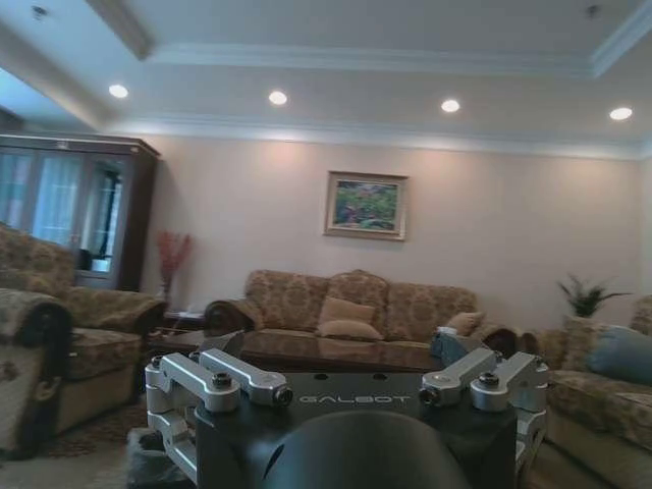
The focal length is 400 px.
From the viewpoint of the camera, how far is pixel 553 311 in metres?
3.685

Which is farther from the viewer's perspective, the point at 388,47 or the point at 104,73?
the point at 104,73

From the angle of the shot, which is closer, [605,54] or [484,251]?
[605,54]

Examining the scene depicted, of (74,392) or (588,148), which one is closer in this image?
(74,392)

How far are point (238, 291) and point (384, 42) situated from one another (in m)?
2.539

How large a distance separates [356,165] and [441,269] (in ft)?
4.353

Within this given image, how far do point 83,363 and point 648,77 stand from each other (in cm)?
405.5

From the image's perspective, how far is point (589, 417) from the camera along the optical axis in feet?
6.164

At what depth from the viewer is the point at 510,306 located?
3721mm

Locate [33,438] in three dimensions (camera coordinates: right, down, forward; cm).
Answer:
(-118.6, 79.0, 163.1)

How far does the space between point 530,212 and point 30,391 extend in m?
4.010

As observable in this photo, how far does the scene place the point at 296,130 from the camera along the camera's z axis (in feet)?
13.484

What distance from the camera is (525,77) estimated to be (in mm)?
3002

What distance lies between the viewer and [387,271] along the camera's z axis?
3.857 metres

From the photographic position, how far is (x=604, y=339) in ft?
6.912

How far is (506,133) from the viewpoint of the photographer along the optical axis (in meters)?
3.918

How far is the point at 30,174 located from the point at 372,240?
3378mm

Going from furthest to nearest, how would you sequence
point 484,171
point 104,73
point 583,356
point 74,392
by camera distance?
point 484,171 → point 104,73 → point 583,356 → point 74,392

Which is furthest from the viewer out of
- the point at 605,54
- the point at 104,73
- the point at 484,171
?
the point at 484,171

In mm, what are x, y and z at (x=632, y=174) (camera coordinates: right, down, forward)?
(3006, -702, 3806)

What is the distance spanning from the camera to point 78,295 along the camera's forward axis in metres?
2.523

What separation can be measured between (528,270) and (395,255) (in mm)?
1252

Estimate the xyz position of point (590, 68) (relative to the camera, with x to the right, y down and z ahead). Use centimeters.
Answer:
(199.5, -132.3, 291.7)
